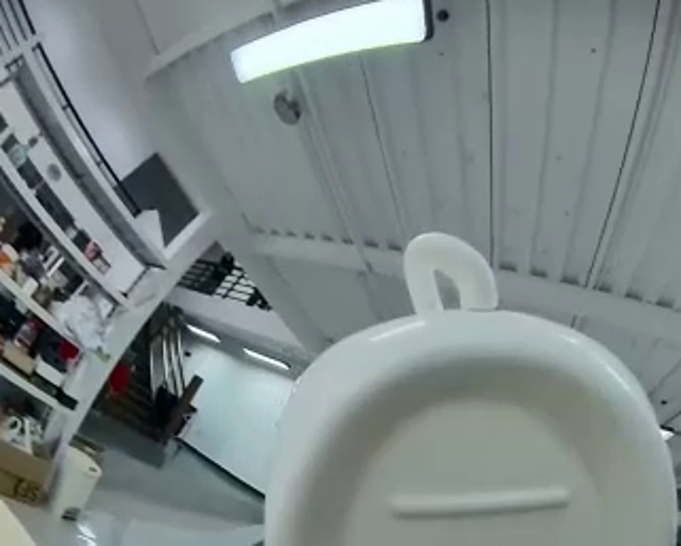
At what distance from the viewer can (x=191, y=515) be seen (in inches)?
121.34

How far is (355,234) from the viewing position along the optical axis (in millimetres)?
2698

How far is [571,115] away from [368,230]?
1.648m

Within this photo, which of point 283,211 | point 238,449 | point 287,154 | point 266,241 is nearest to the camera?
point 287,154

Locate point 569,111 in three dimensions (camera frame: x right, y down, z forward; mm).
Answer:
(950, -820, 1208)

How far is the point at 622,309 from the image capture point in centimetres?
150.4

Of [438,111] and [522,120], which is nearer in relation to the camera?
[522,120]

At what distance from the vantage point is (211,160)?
9.910 ft

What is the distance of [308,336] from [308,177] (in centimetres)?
240.5

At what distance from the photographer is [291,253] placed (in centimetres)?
313.7

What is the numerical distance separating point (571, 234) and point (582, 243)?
0.085 meters

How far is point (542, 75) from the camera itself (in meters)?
1.196

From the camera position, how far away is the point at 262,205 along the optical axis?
10.206 feet

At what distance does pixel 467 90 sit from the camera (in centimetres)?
146.2

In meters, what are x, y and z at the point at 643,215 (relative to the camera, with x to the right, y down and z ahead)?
(1.501, -0.419, 1.204)

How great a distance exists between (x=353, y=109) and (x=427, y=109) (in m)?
0.460

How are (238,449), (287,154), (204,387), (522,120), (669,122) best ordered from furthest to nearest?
(204,387) → (238,449) → (287,154) → (522,120) → (669,122)

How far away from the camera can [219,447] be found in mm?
4703

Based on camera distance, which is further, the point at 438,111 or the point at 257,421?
the point at 257,421

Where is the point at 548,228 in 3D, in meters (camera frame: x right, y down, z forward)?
(1.175, -0.327, 1.646)

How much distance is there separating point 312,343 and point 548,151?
3702 mm

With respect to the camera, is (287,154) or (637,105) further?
(287,154)

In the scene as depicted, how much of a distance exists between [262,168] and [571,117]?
2.225 m
